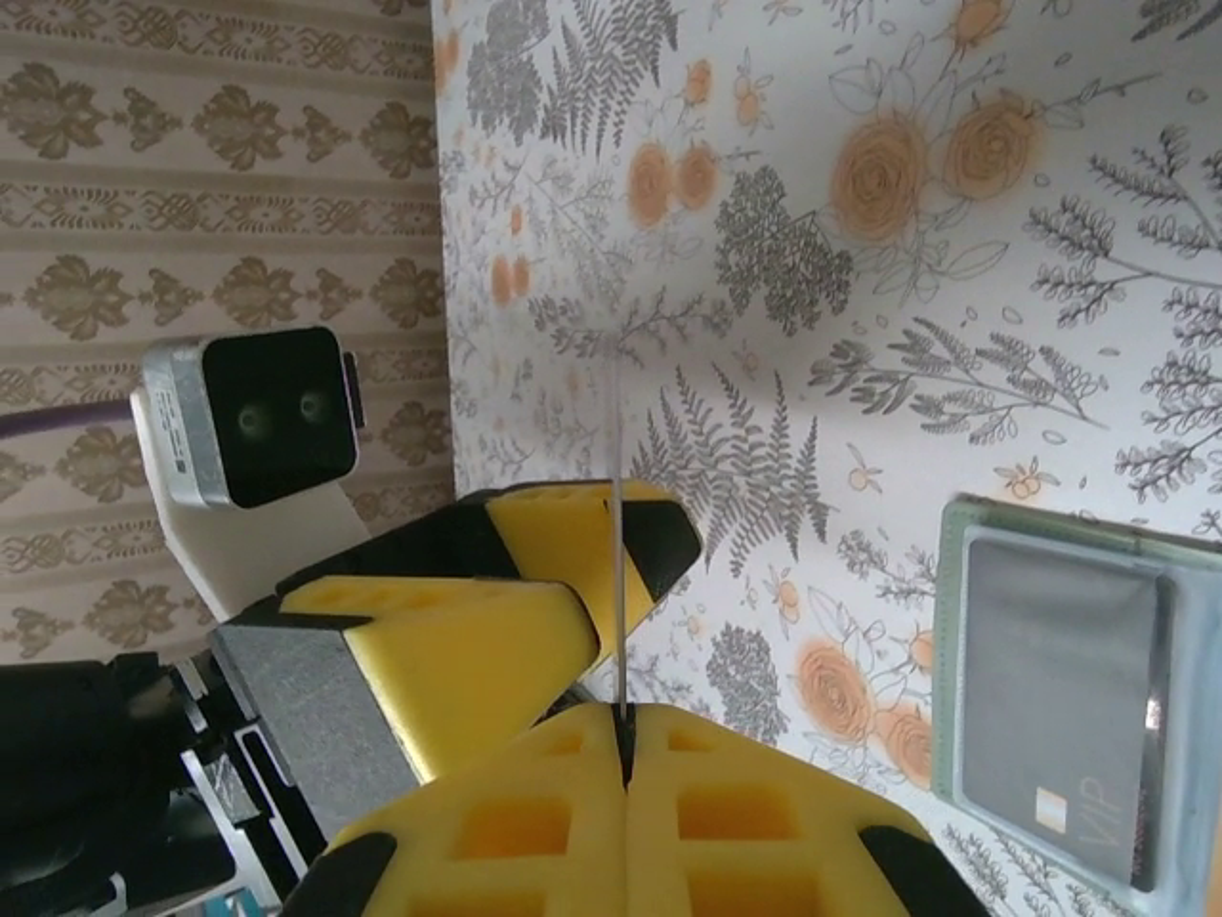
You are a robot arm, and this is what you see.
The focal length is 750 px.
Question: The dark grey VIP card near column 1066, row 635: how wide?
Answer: Around 5.6 cm

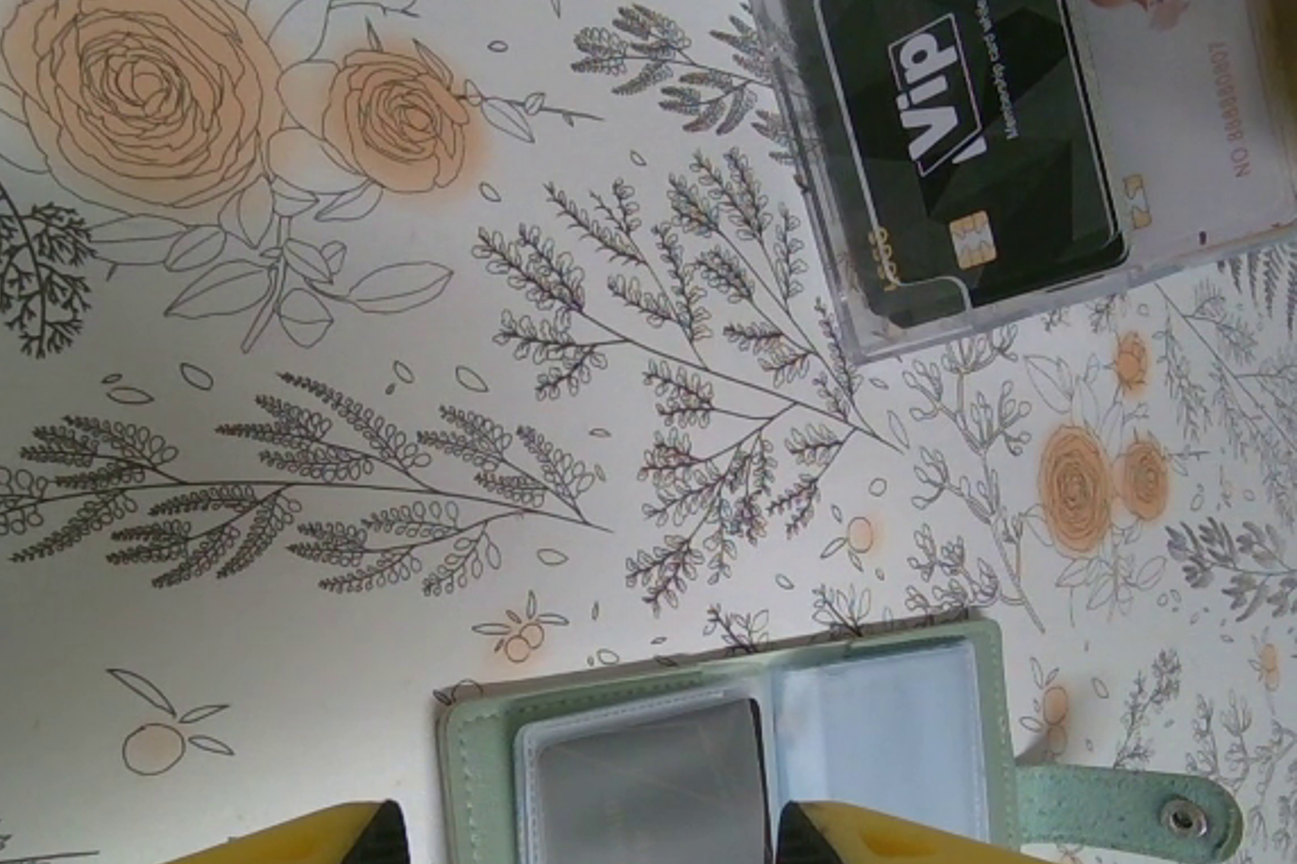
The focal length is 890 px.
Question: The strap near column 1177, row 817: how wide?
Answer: Around 2.1 cm

